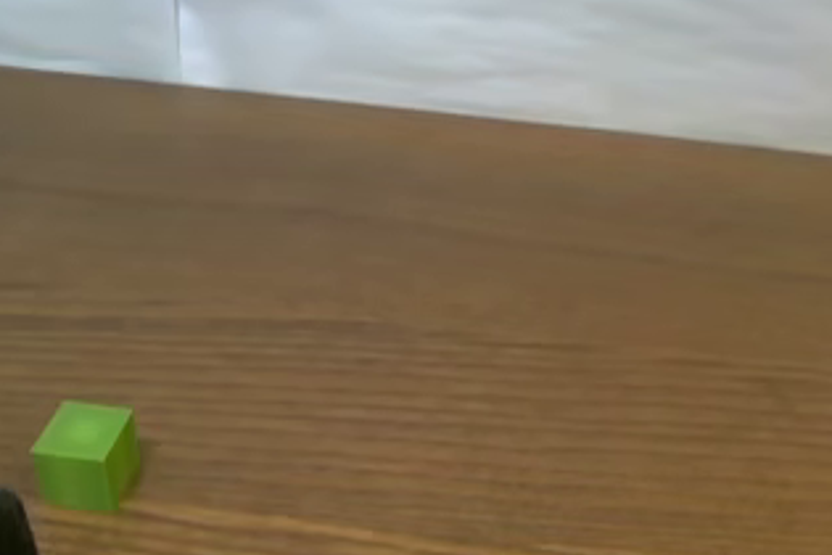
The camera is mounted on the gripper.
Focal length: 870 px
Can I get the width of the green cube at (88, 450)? I'd put it at 3.5cm.
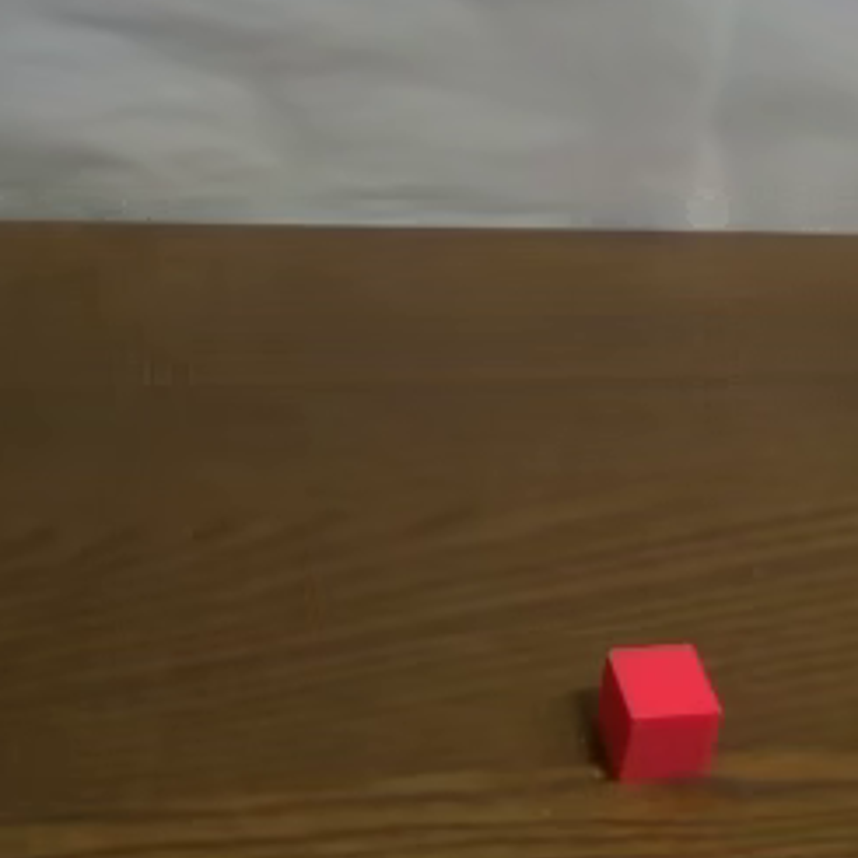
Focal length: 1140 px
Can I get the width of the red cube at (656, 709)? I'd put it at 3.5cm.
